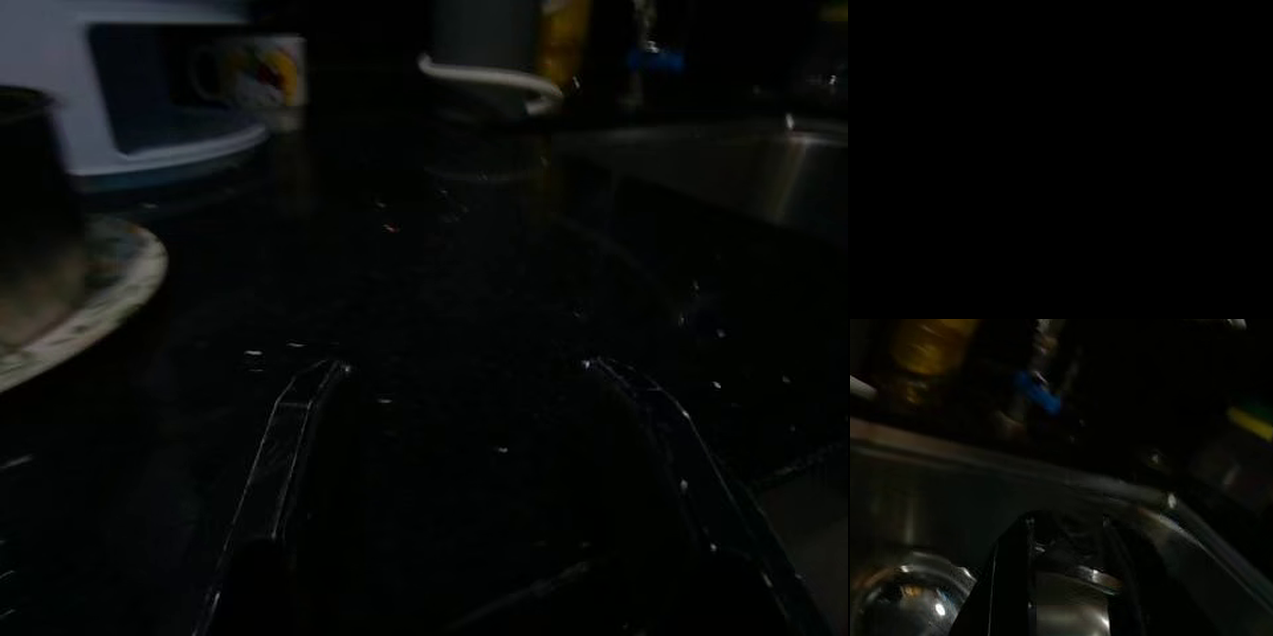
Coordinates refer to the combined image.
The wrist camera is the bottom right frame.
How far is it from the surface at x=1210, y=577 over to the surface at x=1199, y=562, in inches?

Approximately 0.9 in.

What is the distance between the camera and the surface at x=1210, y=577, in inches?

22.5 in or so.

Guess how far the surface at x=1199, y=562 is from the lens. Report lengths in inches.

23.1 in.

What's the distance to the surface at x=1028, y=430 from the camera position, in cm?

About 55.0 cm from the camera.

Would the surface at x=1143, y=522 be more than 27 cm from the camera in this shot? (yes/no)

Yes.

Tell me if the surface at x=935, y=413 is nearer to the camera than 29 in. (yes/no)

Yes.

